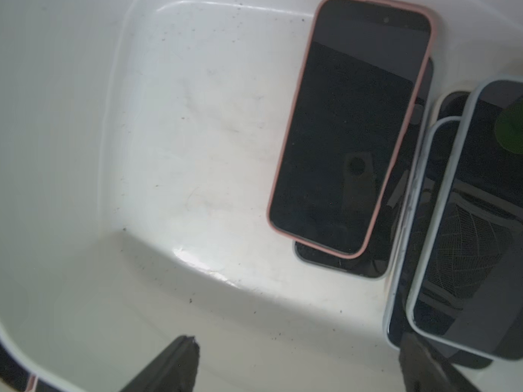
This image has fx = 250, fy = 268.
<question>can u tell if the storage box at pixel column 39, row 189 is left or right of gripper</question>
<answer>Left</answer>
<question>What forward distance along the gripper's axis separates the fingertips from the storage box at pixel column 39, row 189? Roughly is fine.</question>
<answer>Approx. 8 cm</answer>
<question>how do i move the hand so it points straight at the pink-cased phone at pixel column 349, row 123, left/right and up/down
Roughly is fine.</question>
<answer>3 cm right, then 5 cm up</answer>
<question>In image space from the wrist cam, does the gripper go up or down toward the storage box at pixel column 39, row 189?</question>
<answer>Up</answer>
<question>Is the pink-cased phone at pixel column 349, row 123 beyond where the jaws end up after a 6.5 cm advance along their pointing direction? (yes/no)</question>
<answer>Yes</answer>
